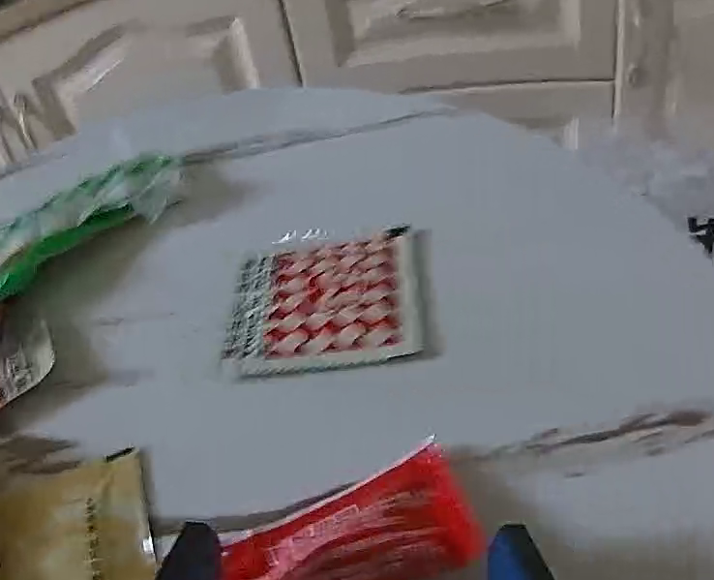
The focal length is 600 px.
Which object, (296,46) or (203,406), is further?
(296,46)

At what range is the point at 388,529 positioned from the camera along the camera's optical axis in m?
0.128

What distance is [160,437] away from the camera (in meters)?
0.184

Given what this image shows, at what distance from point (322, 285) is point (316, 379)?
45 millimetres

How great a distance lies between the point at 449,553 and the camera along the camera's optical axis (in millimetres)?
128

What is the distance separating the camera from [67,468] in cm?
17.9

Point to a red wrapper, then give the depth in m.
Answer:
(345,555), 0.127 m

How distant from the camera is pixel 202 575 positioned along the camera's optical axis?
0.316ft

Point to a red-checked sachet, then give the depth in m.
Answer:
(327, 303), 0.217 m

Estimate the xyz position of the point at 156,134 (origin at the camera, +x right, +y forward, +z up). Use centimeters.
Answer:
(-12.9, 36.8, 10.5)

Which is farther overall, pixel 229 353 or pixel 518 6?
pixel 518 6

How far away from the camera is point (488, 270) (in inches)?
8.52

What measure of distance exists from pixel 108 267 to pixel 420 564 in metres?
0.201

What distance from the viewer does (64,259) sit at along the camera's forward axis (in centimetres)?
27.6

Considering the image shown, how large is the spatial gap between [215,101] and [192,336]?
0.231 m

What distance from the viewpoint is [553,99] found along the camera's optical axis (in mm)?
780

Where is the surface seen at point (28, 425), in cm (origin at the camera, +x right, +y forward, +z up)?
(-12.5, 19.8, -4.7)

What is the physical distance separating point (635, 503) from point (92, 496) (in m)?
0.162

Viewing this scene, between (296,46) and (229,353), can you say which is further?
(296,46)
